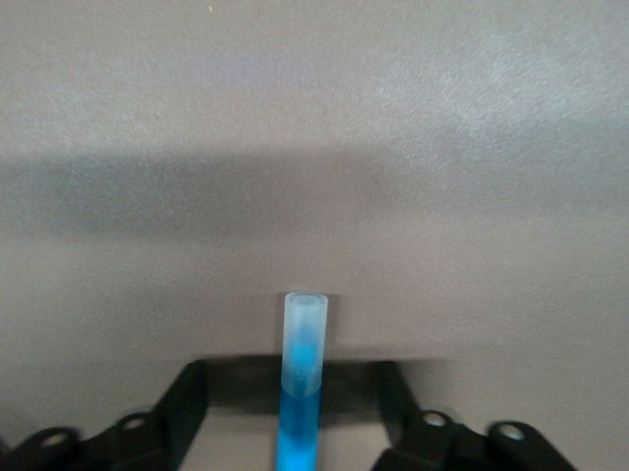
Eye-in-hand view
Locate the blue marker with one point.
x=302, y=393
